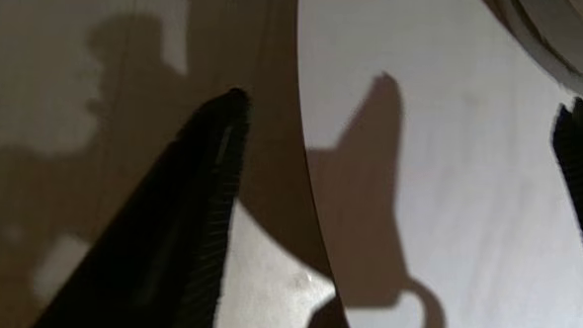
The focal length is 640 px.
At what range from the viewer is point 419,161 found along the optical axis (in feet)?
0.788

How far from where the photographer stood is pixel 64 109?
3.466ft

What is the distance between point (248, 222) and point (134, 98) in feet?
0.879

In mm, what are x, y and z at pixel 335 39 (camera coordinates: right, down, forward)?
(17, -48, 244)

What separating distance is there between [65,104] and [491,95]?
0.927 meters

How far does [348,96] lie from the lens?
0.796 feet

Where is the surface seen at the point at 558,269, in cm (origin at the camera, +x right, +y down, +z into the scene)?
(10.0, 4.0, 23.6)

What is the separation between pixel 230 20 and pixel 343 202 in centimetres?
84.4

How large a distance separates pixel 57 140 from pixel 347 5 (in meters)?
0.902

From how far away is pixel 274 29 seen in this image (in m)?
1.036

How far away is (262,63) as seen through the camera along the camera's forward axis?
3.405ft

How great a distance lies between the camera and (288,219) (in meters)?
1.035

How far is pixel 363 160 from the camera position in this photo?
241 millimetres

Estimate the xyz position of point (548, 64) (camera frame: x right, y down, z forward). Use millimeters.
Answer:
(97, -37, 234)

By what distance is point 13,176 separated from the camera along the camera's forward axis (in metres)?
1.062

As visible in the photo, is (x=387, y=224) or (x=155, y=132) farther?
(x=155, y=132)

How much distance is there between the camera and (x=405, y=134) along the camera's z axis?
0.790 feet

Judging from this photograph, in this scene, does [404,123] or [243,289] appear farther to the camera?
[243,289]

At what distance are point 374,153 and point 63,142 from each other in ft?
2.968

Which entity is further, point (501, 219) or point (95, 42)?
point (95, 42)

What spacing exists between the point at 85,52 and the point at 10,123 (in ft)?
0.535
